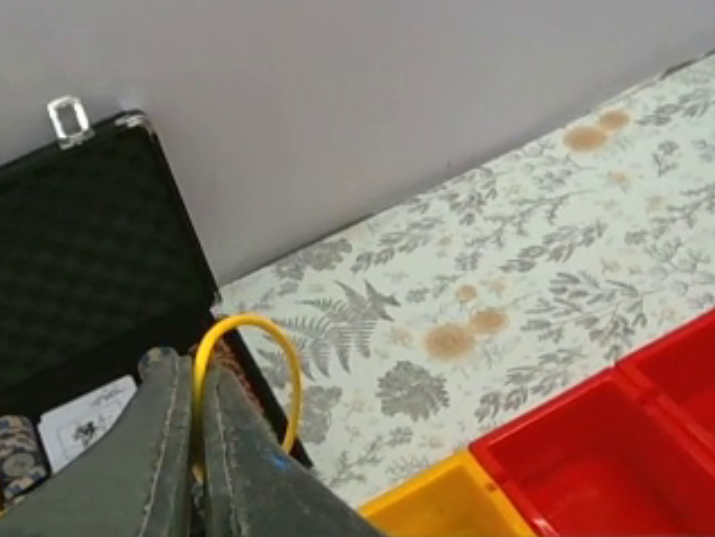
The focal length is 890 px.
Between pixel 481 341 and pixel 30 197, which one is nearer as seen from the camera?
pixel 30 197

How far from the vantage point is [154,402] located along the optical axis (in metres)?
0.12

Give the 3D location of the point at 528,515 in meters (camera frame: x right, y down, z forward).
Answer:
(0.107, 0.158, 0.588)

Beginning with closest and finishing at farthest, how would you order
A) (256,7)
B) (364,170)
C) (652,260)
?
(256,7) → (652,260) → (364,170)

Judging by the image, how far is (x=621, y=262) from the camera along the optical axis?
0.82 m

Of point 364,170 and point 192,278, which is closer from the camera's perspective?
point 192,278

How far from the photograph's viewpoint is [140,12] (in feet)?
2.16

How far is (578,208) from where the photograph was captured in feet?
2.88

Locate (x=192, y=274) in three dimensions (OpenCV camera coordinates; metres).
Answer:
(-0.148, 0.005, 0.783)

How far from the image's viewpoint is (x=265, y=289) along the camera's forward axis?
86.0 cm

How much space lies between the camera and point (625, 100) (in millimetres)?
978

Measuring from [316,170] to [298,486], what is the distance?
0.76m

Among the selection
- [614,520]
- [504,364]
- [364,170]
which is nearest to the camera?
[614,520]

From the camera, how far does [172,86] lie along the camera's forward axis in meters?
0.71

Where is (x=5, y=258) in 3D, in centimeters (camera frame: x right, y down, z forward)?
(-28.6, -0.9, 68.8)

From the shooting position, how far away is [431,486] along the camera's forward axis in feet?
1.99

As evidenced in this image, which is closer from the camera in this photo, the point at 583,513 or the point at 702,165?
the point at 583,513

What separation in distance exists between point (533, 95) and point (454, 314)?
261 millimetres

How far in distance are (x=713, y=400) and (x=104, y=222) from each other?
1.608ft

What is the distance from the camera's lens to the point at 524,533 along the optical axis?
0.57 meters

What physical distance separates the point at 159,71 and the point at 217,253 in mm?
208

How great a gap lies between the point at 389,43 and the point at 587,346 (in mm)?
307

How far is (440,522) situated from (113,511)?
581mm
